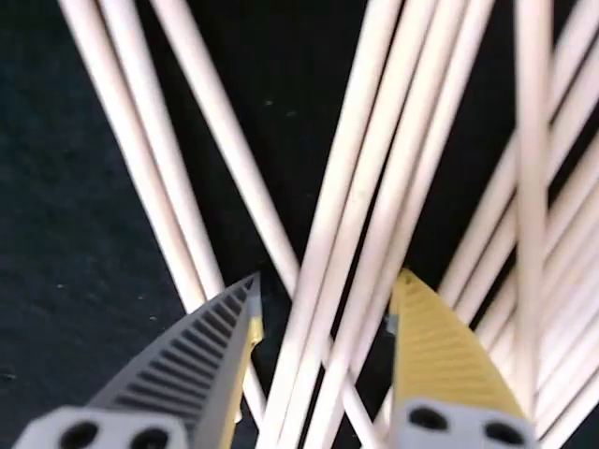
Estimate how far from the lens the chopsticks at x=374, y=187 is. Reply in plain English.
About 11.2 centimetres from the camera.
Where along the depth axis is the surface at x=462, y=48, counting from the camera? Reply in plain English.
I'd estimate 9.4 centimetres.
For this image, determine the depth of the surface at x=238, y=356. Reply in plain English.
10.2 centimetres.
Find the distance between the surface at x=285, y=340 and the camera. Reply in plain English.
It's roughly 13.6 centimetres from the lens.
Okay, the surface at x=122, y=279 versus the surface at x=39, y=108: which one's closer to the camera? Reply in plain English.
It looks like the surface at x=39, y=108 is nearer.
